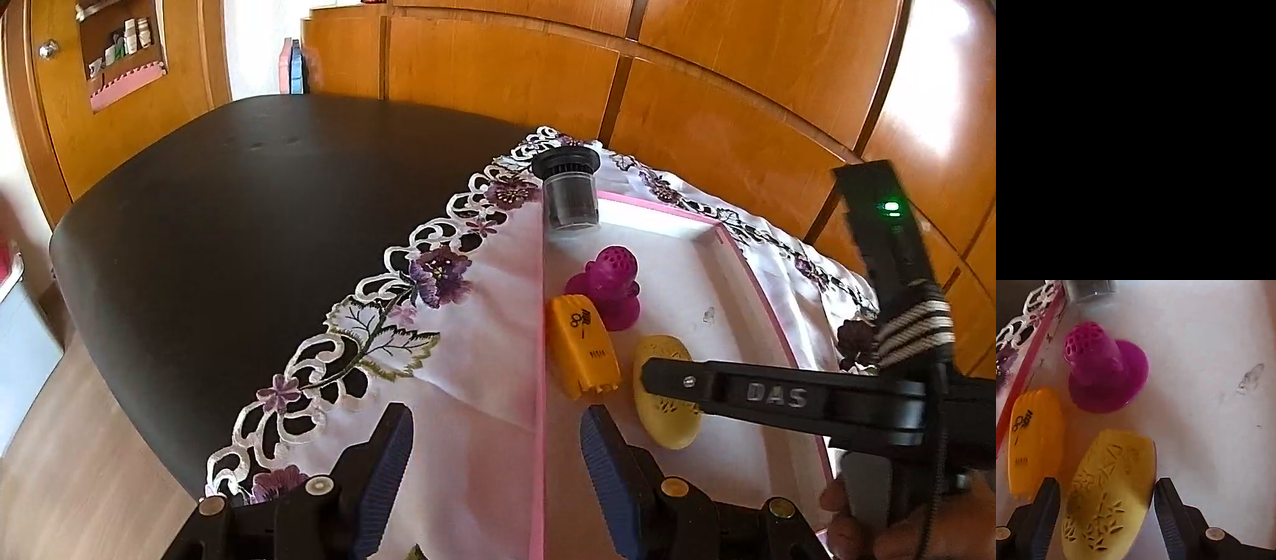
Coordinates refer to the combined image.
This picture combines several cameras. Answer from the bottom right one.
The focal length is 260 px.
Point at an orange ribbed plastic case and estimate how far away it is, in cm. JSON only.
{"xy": [1035, 442], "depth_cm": 13.7}
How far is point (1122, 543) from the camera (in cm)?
10.6
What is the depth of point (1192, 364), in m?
0.156
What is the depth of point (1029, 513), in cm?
8.8
